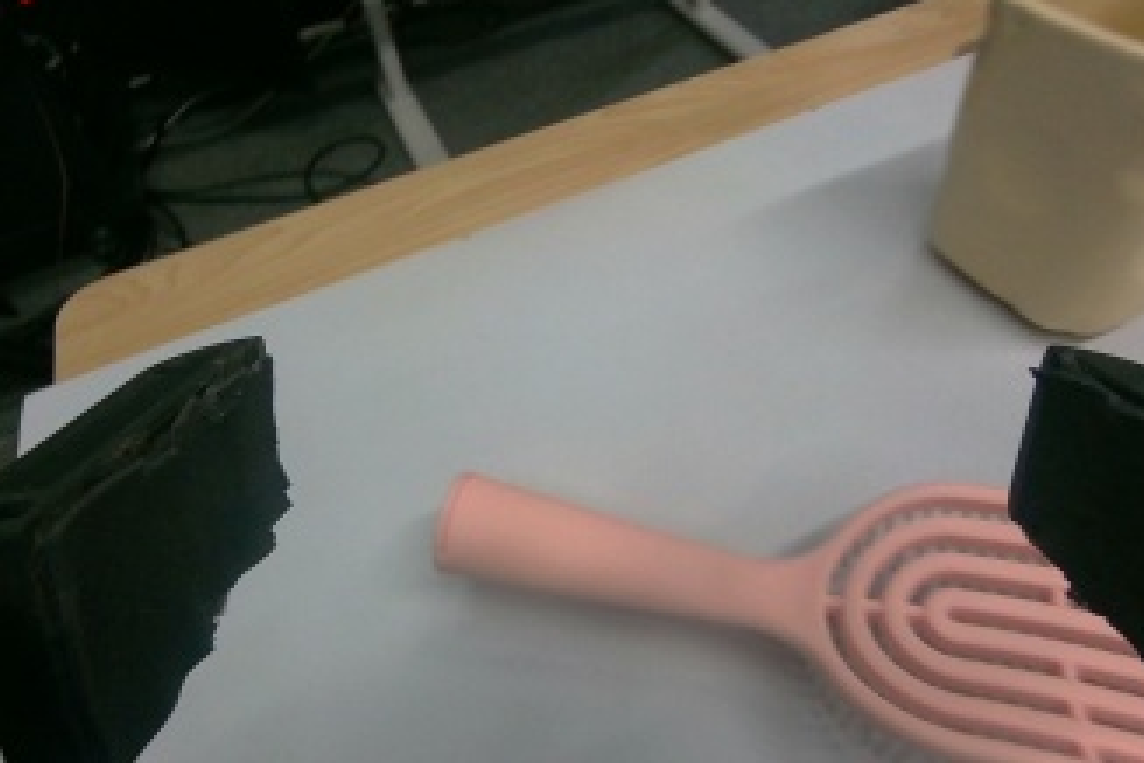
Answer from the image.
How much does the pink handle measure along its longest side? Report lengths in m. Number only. 0.099
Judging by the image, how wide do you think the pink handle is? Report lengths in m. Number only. 0.022
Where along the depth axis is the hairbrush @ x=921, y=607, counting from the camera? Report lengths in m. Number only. 0.192
